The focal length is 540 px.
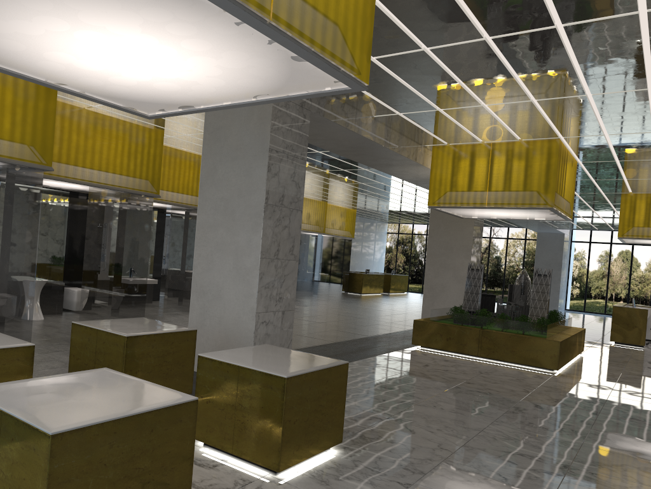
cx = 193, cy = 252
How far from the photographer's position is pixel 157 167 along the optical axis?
645 inches

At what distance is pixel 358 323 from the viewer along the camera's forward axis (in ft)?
69.5

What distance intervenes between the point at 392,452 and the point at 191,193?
13946 millimetres

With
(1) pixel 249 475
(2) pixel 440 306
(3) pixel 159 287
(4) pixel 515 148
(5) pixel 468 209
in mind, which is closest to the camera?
(1) pixel 249 475

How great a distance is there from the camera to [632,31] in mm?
7432

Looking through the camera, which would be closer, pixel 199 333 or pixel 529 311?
pixel 199 333

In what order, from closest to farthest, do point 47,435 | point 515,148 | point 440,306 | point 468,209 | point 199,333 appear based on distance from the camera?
point 47,435 < point 199,333 < point 515,148 < point 468,209 < point 440,306

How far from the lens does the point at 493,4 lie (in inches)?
275

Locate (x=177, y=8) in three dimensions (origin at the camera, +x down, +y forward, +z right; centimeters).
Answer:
(-172, 384, -11)

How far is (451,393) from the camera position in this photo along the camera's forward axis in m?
10.7

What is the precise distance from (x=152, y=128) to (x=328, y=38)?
467 inches

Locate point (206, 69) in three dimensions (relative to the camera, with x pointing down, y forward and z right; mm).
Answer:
(-1721, 5091, 125)

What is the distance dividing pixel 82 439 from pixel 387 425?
594 cm

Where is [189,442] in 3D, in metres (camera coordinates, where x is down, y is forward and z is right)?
(1.66, 4.75, -0.04)

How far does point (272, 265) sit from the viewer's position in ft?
33.5

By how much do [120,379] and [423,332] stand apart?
1305cm

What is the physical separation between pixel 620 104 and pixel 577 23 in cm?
443

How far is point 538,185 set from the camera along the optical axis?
45.4ft

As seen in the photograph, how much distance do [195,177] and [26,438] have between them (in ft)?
55.0

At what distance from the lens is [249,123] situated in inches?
401

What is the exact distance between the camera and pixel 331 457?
22.2 ft

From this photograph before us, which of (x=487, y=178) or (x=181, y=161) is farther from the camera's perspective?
(x=181, y=161)

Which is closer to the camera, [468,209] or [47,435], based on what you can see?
[47,435]
